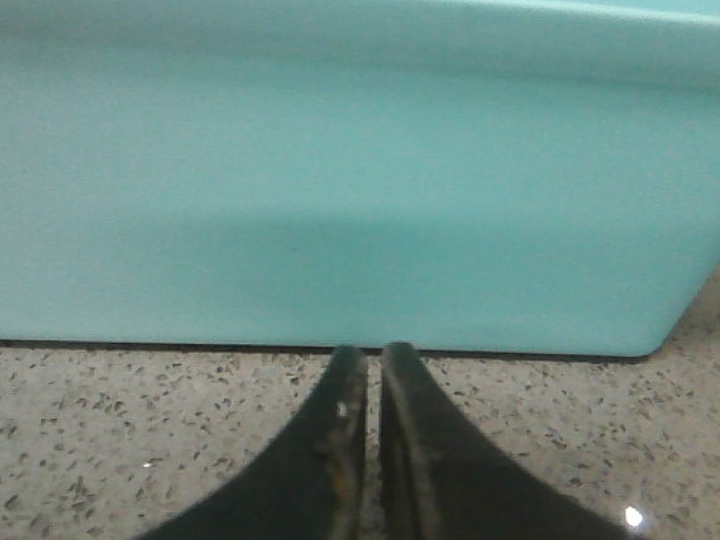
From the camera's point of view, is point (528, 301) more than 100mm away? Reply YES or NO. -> YES
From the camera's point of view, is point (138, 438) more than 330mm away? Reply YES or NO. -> NO
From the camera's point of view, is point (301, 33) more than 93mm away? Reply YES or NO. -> YES
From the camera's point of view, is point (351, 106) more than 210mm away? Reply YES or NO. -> NO
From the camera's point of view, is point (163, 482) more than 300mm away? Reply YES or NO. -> NO
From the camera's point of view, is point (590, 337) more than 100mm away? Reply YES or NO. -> YES
